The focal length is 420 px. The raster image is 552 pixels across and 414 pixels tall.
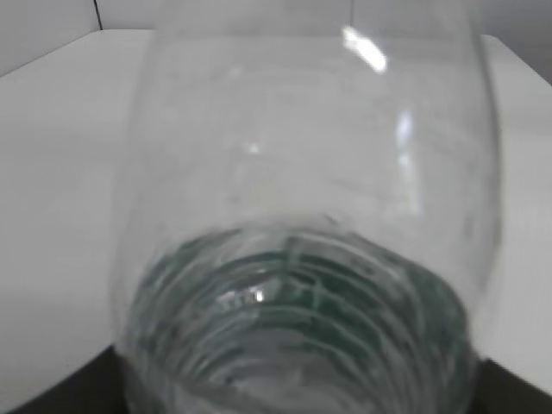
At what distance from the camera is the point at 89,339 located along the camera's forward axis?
0.615 feet

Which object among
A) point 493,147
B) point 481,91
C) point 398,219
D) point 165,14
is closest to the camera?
point 398,219

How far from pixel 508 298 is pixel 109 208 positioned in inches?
8.95

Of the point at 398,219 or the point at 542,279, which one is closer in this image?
the point at 542,279

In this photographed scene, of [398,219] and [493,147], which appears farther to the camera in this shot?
[493,147]

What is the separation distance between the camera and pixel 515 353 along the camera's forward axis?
180 mm

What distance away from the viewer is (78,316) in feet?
0.647

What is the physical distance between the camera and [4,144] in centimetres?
33.5

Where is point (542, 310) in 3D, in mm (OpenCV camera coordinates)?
(124, 55, 198)

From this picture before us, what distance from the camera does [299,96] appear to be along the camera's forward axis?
0.389 meters

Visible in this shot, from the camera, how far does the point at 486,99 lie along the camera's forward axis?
1.278 feet

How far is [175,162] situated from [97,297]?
121mm

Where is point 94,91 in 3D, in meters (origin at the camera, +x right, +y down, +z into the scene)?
(-0.180, -0.100, 0.423)

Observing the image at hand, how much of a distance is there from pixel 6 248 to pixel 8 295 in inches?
1.51

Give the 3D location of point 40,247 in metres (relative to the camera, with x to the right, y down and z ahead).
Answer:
(-0.130, 0.030, 0.237)

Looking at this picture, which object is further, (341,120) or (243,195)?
(341,120)

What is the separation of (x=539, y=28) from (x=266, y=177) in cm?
48.7

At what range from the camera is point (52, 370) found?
0.575 feet

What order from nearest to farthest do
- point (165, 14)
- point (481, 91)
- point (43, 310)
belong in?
point (43, 310) < point (481, 91) < point (165, 14)

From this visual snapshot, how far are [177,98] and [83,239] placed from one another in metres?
0.189

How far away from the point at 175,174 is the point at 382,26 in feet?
1.391

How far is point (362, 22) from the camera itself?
59.0cm

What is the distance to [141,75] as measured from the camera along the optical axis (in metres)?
0.459
